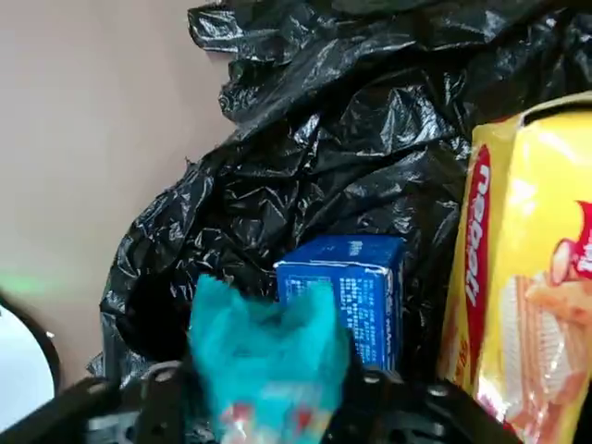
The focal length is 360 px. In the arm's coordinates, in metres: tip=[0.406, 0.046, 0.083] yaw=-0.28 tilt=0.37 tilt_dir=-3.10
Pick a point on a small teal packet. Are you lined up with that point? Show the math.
Small teal packet: at (264, 357)
Going straight down, the gripper lands at: (278, 343)
Offset right in the image ≈ 0.012 m, after correcting for the viewing angle (in raw pixels, the point is left of the landing spot)
Offset up in the image ≈ 0.018 m, after correcting for the viewing angle (in raw pixels, the point is below the landing spot)
Image right, in the arm's axes = (cos(yaw), sin(yaw)) = (cos(-0.28), sin(-0.28)) = (0.961, -0.276)
Image up, in the arm's axes = (-sin(yaw), cos(yaw)) = (0.276, 0.961)
Move = offset right × image right + offset up × image up = 0.012 × (0.961, -0.276) + 0.018 × (0.276, 0.961) = (0.017, 0.014) m
New position = tip + move = (0.406, 0.046) + (0.017, 0.014) = (0.423, 0.060) m
Length of the move = √(0.017² + 0.014²) = 0.022 m
Lined up (within 0.02 m)? 0.022 ≥ 0.02, so no
